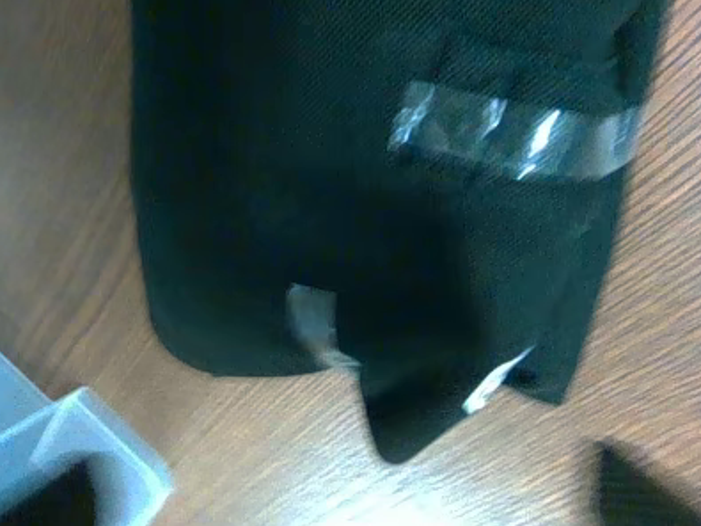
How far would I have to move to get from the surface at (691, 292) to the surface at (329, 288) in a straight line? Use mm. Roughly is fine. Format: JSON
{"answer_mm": 104}

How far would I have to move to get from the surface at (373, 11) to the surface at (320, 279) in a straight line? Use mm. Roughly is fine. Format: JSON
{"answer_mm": 82}

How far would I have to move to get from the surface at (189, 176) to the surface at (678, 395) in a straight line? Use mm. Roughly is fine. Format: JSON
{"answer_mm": 170}

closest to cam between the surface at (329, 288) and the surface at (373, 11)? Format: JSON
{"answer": "surface at (373, 11)"}

